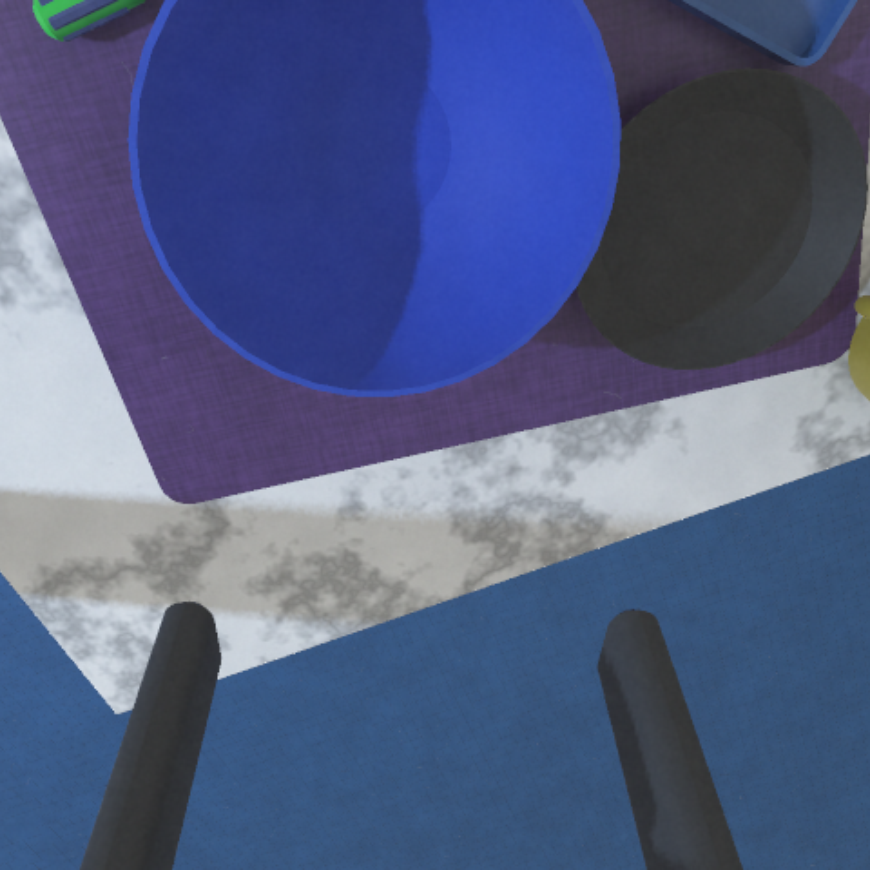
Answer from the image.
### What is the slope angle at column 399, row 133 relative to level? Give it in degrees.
~0 degrees

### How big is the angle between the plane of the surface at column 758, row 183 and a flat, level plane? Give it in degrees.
~0 degrees

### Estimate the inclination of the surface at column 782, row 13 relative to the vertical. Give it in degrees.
~90 degrees

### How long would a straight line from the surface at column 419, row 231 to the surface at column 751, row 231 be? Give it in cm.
~17 cm

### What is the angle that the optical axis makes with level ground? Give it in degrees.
~62 degrees

